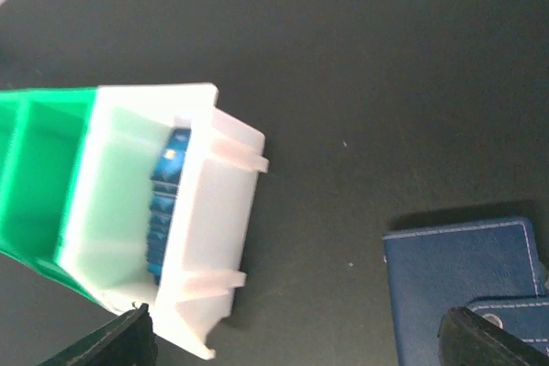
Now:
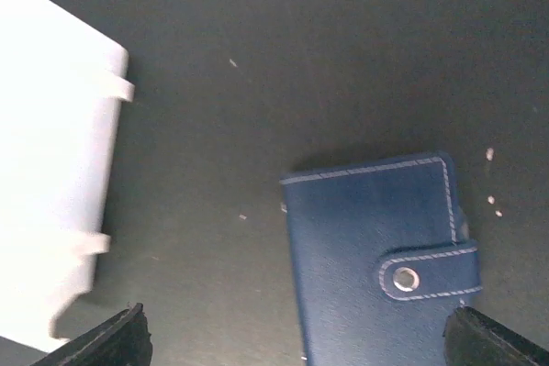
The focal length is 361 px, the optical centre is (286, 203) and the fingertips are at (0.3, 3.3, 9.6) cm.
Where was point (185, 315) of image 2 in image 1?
[302, 342]
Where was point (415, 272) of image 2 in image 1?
[500, 319]
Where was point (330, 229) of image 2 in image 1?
[424, 278]
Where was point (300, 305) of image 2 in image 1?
[398, 340]
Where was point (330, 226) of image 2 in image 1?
[424, 275]
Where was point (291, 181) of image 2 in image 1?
[391, 237]
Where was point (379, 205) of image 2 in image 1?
[467, 259]
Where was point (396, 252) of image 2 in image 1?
[482, 300]
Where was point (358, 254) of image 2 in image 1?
[448, 300]
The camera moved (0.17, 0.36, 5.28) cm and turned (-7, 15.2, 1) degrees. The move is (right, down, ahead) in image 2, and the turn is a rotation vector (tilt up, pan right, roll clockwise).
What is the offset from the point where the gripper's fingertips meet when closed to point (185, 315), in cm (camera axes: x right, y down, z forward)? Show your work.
Match in image 1: (302, 342)
Lens distortion: small
Without the rotation = (302, 342) rotated by (7, -15.2, -1) degrees = (208, 296)
Shift in x = 208 - 185 = 23 px
Pixels from centre = 208 - 286 = -78 px
Depth = (focal length * move right - pixels from centre * move ahead) / shift = (361 * 0.17 - (-78) * 5.28) / 23 = (61.37 - (-411.84)) / 23 = 473.21 / 23 = 20.6 cm
Right of the camera = (x - centre x) * depth / focal length = (185 - 286) * 20.6 / 361 = -5.8 cm
Down from the camera = (y - centre y) * depth / focal length = (315 - 203) * 20.6 / 361 = 6.4 cm
Offset = (right, down, depth) - fingertips = (-5.8, 6.4, 20.6) - (0.3, 3.3, 9.6) = (-6.1, 3.1, 11.0) cm
Between the fingers? no
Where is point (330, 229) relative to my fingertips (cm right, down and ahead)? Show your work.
Match in image 1: (424, 278)
Lens distortion: small
Without the rotation = (424, 278) rotated by (7, -15.2, -1) degrees = (322, 228)
Shift in x = 322 - 330 = -8 px, too small to triangulate
Depth by eye ≈ 16.6 cm
Right of the camera = (x - centre x) * depth / focal length = (330 - 286) * 16.6 / 361 = 2.0 cm
Down from the camera = (y - centre y) * depth / focal length = (229 - 203) * 16.6 / 361 = 1.2 cm
Offset = (right, down, depth) - fingertips = (2.0, 1.2, 16.6) - (0.3, 3.3, 9.6) = (1.7, -2.1, 7.0) cm
Between the fingers? no
